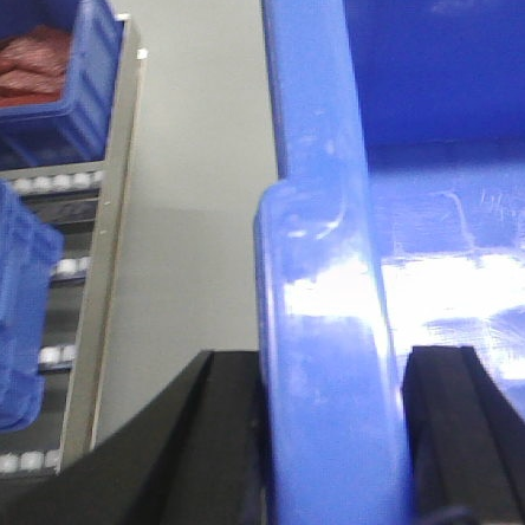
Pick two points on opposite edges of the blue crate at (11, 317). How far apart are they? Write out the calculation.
Physical span: about 35.1 cm
Edge pixels: (11, 190), (11, 428)
Span in pixels = 428 - 190 = 238 px
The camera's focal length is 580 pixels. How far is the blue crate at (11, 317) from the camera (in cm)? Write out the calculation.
Distance = focal length * physical span / span in pixels = 580 * 35.1 / 238 = 85.5 cm
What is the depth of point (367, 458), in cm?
9.1
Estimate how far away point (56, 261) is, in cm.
100.9
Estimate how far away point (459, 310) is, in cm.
27.1
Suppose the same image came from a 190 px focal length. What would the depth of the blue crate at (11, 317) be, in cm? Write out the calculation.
Distance = focal length * physical span / span in pixels = 190 * 35.1 / 238 = 28.0 cm
